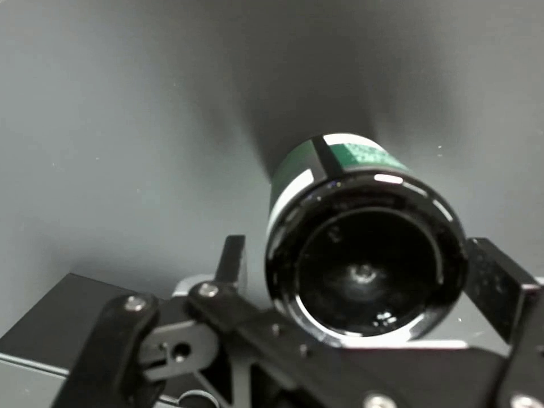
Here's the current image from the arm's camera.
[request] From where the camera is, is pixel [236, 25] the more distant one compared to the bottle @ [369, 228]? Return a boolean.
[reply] true
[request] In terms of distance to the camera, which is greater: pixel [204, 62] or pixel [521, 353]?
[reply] pixel [204, 62]
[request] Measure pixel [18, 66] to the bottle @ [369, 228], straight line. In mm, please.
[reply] 204 millimetres
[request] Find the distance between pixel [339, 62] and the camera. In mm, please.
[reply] 217 millimetres
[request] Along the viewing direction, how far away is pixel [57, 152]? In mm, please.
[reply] 238 millimetres
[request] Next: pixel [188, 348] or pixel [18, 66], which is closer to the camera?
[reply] pixel [188, 348]
